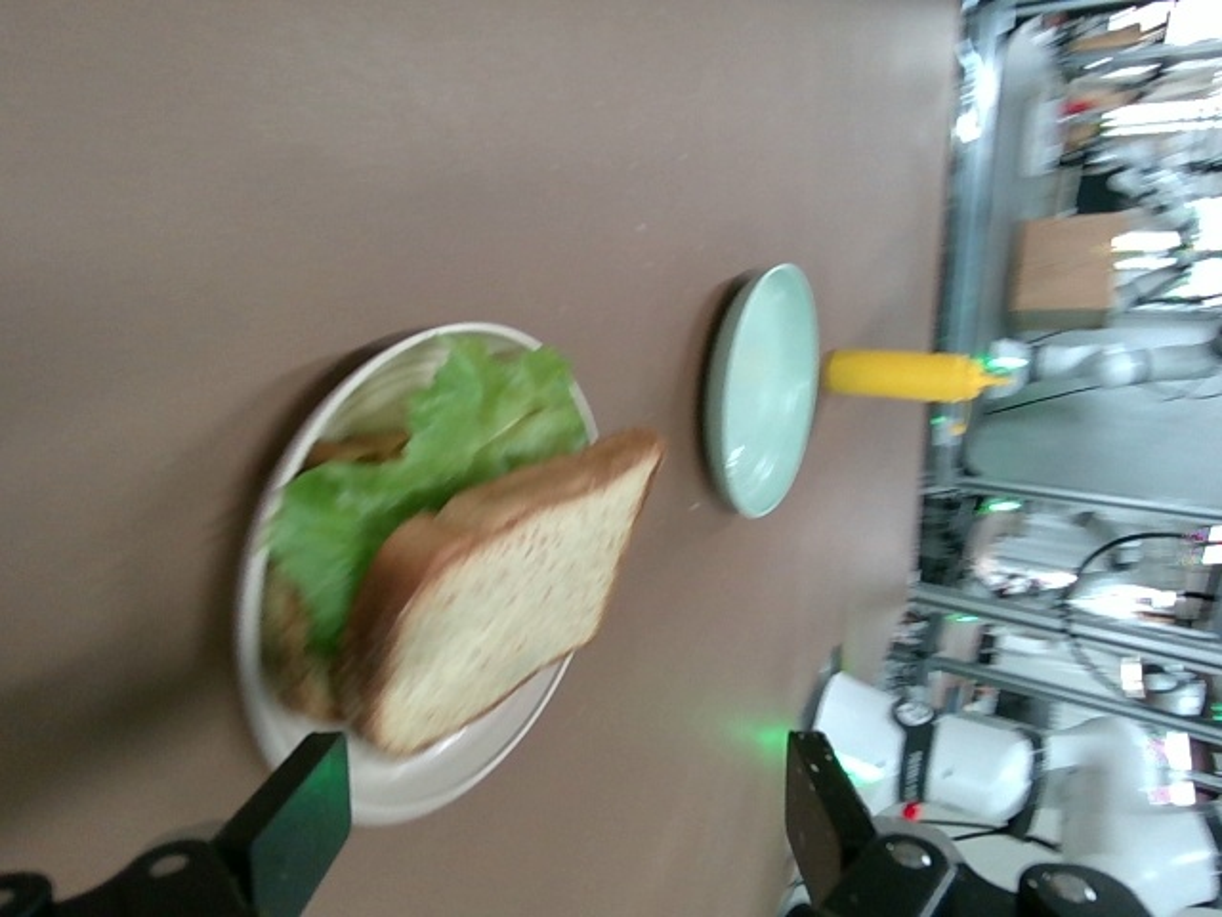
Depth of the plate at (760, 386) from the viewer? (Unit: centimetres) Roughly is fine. I'd estimate 64 centimetres.
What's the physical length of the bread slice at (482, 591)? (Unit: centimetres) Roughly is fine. Around 15 centimetres long.
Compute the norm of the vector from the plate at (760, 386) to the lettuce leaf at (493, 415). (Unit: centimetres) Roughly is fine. Just about 39 centimetres.
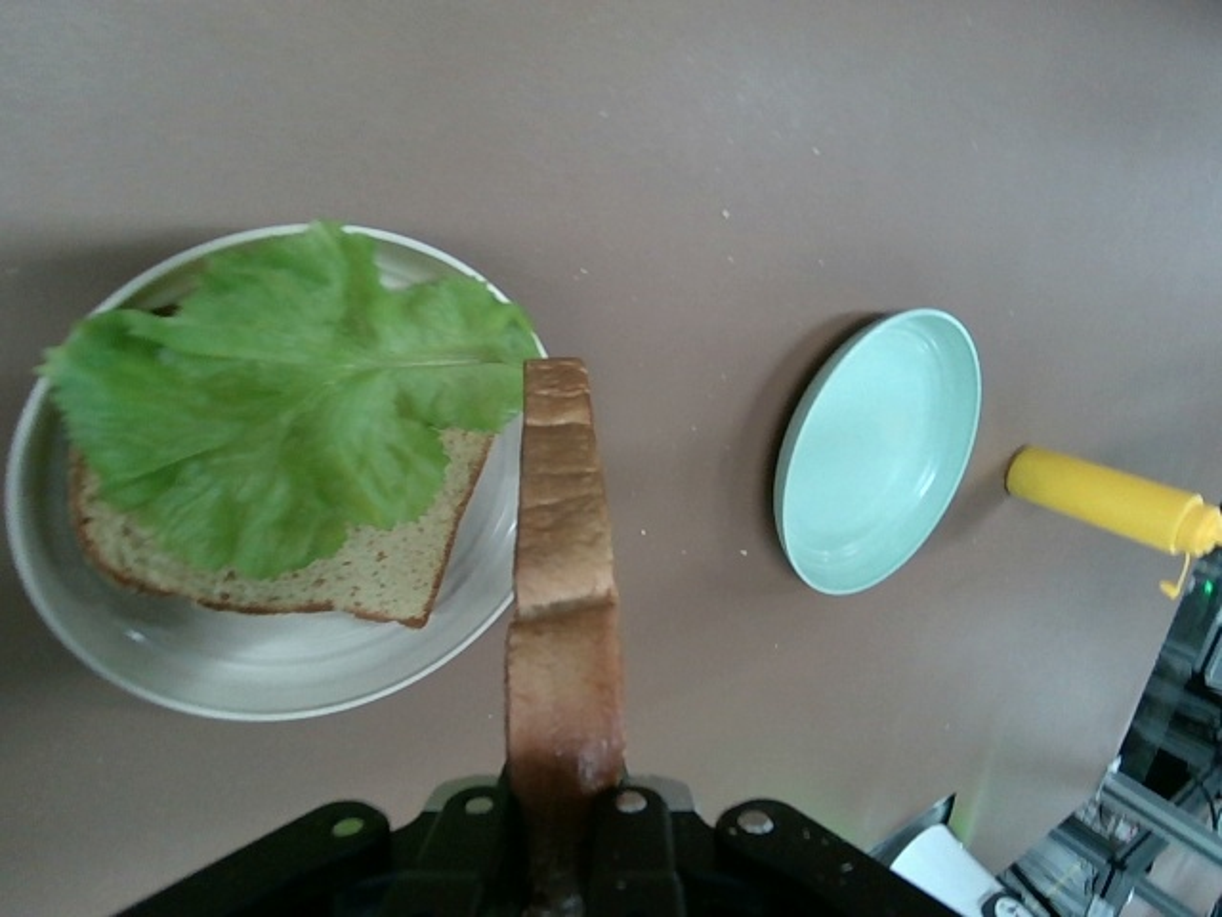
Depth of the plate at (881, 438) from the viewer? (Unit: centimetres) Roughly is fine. I'd estimate 53 centimetres.
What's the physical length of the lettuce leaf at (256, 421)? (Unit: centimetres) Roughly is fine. Around 15 centimetres long.
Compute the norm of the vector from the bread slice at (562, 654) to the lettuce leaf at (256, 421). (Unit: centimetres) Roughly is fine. Just about 18 centimetres.
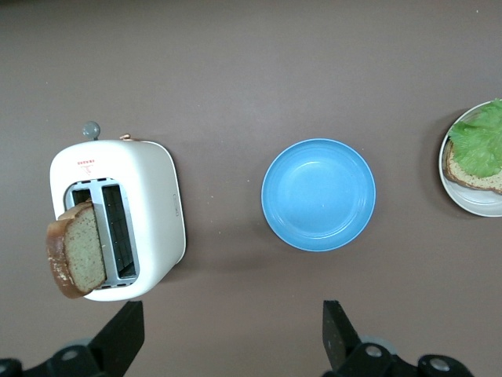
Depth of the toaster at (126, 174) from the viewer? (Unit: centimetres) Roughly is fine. I'd estimate 40 centimetres.
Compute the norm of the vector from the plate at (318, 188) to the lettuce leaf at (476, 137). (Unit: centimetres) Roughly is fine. Just about 27 centimetres.
